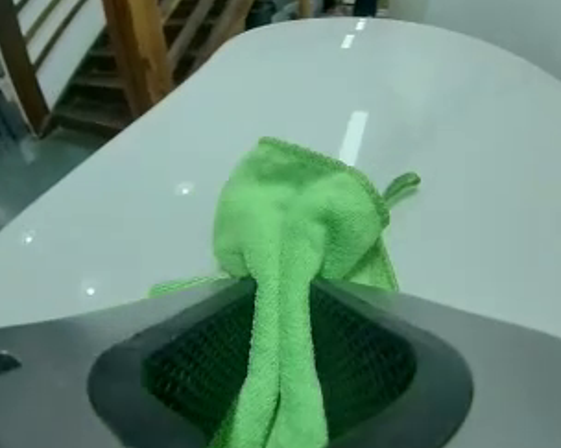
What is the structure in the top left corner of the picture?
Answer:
It is a wooden staircase.
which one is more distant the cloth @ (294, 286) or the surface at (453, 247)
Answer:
The surface at (453, 247)
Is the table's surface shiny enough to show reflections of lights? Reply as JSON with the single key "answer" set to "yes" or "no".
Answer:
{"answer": "yes"}
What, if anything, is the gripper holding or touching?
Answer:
The gripper is holding a green cloth.
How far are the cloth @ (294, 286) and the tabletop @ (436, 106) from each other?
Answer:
Around 23.6 cm
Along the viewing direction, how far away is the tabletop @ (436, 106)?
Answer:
Around 23.5 cm
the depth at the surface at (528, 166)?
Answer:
Around 16.5 cm
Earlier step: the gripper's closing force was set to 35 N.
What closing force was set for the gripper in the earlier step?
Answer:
It was set to 35 N.
